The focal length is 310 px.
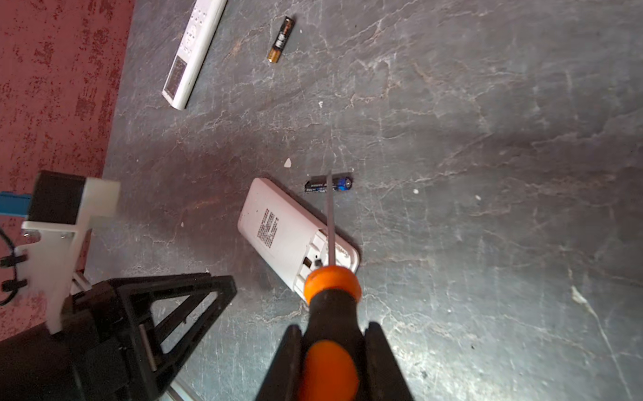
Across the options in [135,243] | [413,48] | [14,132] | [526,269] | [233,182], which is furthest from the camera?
[14,132]

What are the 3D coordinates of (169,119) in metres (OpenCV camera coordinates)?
(-0.222, -0.113, 0.455)

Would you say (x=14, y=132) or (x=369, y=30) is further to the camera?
(x=14, y=132)

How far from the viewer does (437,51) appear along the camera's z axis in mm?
203

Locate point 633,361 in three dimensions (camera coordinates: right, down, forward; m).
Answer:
(0.137, 0.065, 0.143)

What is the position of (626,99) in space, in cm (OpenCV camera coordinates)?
(14.7, -4.6, 14.3)

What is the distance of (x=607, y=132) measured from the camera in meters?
0.148

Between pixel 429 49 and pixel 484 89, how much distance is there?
0.048m

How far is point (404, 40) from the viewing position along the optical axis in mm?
219

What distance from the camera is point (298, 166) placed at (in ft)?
0.922

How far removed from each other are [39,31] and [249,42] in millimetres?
500

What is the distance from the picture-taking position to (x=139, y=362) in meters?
0.201

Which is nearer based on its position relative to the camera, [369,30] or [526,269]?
[526,269]

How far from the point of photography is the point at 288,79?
29.7cm

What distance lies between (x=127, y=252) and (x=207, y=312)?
335mm

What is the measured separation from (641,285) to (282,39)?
1.002 ft

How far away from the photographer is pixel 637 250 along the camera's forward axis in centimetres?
14.2

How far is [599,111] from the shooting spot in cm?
15.0

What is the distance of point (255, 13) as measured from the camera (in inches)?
13.34

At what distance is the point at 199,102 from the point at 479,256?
36.8 centimetres

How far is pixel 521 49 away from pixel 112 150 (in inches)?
26.00

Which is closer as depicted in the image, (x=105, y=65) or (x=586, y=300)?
(x=586, y=300)

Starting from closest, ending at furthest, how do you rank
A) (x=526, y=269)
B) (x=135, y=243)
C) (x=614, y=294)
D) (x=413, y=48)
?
(x=614, y=294) → (x=526, y=269) → (x=413, y=48) → (x=135, y=243)
